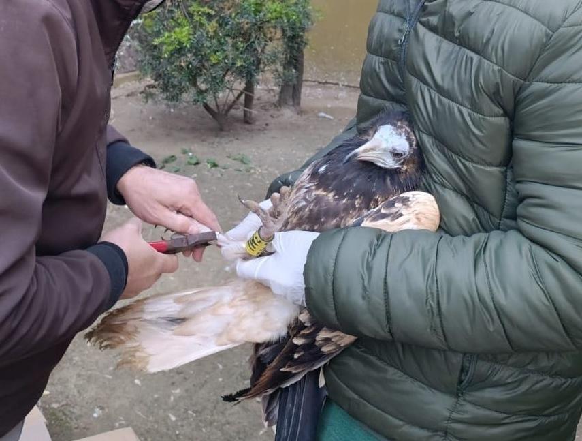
farther target (the white latex glove @ <282, 265>, pixel <28, 213>):
The white latex glove @ <282, 265>
distance pixel <28, 213> to the red-handled pliers @ <184, 242>:
40 centimetres
the red-handled pliers distance from lens:
136 centimetres
camera range to pixel <72, 297>:
106 centimetres
spatial distance the white latex glove @ <282, 265> to pixel <72, 297>:
32 centimetres
pixel <446, 306> distance to camera:
109 centimetres
line length pixel <9, 313> to pixel <446, 306>:
49 centimetres
